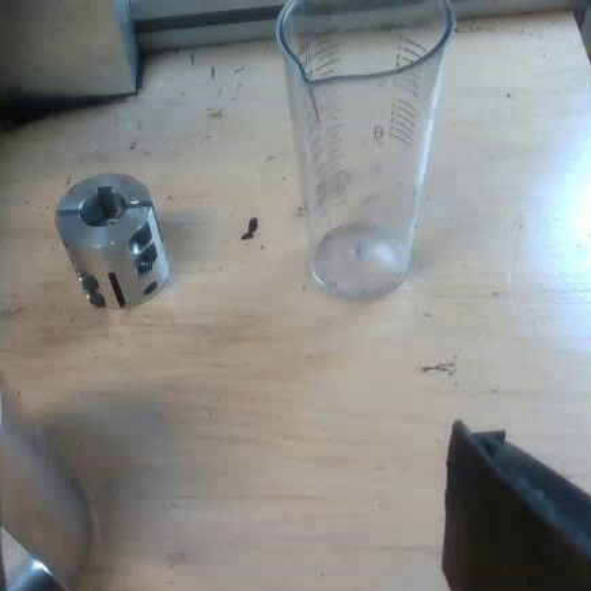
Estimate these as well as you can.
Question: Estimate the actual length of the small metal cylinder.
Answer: 5.6 cm

